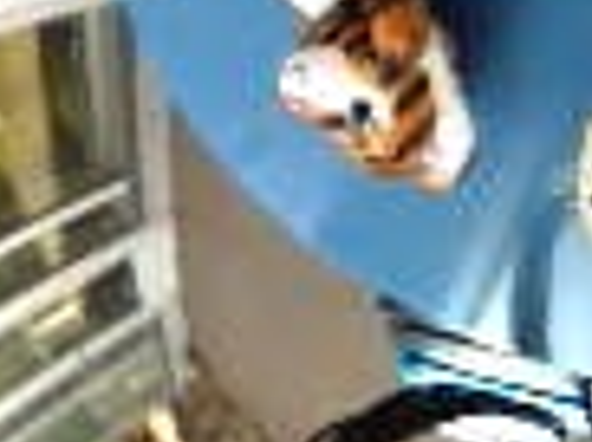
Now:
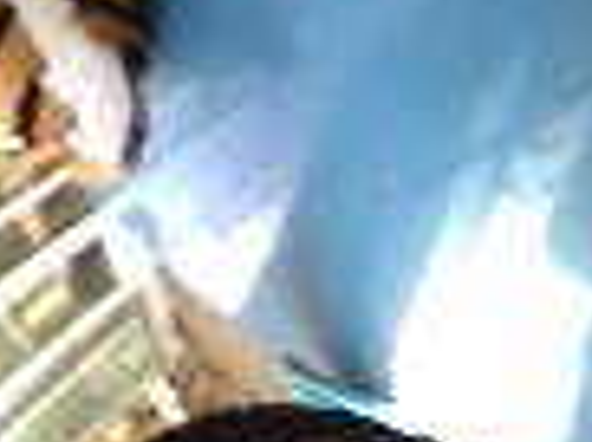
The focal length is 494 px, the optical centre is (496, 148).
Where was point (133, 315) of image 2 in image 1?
[148, 340]
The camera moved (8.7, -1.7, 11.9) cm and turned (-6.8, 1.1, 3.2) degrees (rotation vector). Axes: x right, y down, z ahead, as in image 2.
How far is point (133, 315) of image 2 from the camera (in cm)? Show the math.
Match in image 1: (148, 340)
Lens distortion: too large to triangulate
Depth by eye ≈ 280.8 cm
